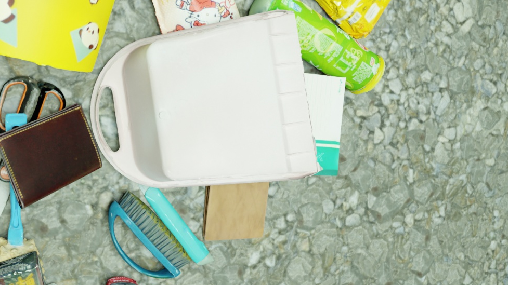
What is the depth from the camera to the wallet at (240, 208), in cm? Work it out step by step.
Opposite edges: (203, 211), (266, 210)
Real span across the view: about 9.5 cm
Span in the image = sqrt((266 - 203)^2 + (211 - 210)^2) = 63 px
Focal length: about 480 px
Distance = focal length * real span / span in the image = 480 * 9.5 / 63 = 72.4 cm
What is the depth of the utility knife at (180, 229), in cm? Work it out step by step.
Opposite edges: (146, 186), (206, 264)
Real span across the view: about 14.3 cm
Span in the image = sqrt((206 - 146)^2 + (264 - 186)^2) = 98 px
Distance = focal length * real span / span in the image = 480 * 14.3 / 98 = 70.0 cm
